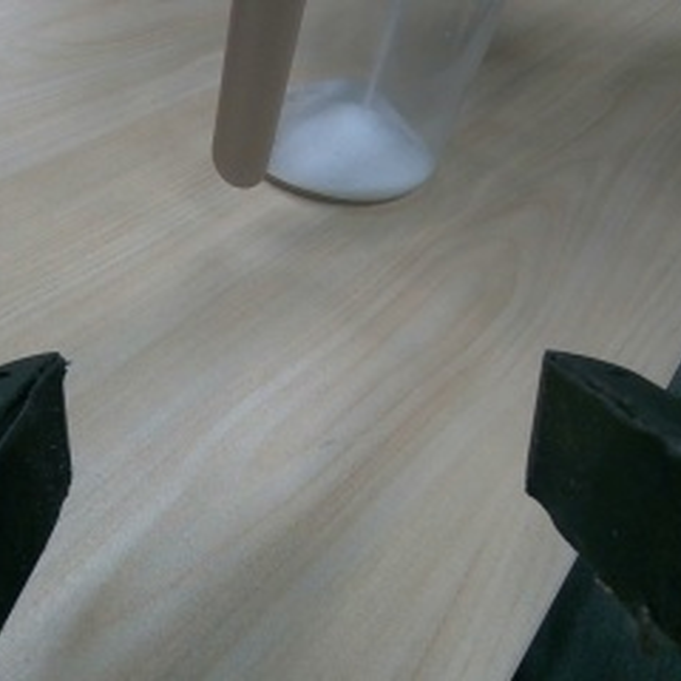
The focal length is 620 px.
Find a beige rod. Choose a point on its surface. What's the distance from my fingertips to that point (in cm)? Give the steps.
Where the fingertips would meet: at (305, 381), depth ~ 11.4 cm
Beige rod: at (268, 61), depth ~ 14.7 cm
Ahead = object depth - fingertip depth = 14.7 - 11.4 = 3.3 cm
Right of the fingertips ~ -0.6 cm
Down from the fingertips ~ -7.5 cm
Distance = sqrt(ahead**2 + right**2 + down**2) = sqrt(3.3**2 + (-0.6)**2 + (-7.5)**2) = 8.2 cm
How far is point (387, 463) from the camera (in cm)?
15.0
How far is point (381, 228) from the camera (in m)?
0.207
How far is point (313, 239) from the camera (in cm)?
19.8
